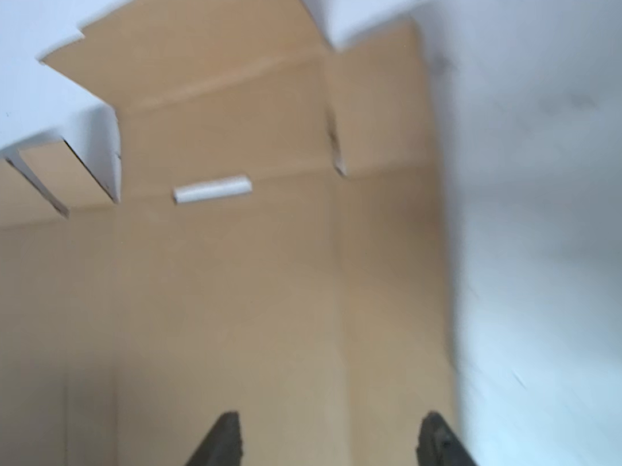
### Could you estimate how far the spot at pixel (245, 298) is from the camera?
About 8.0 inches.

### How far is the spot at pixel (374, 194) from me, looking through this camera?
Somewhere near 6.6 inches.

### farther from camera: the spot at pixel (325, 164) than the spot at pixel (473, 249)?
yep

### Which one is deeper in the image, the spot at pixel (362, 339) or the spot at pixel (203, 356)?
The spot at pixel (203, 356) lies farther out.

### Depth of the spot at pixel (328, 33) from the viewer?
Depth: 7.0 inches.

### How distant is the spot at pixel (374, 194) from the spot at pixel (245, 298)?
That's roughly 3.4 inches.

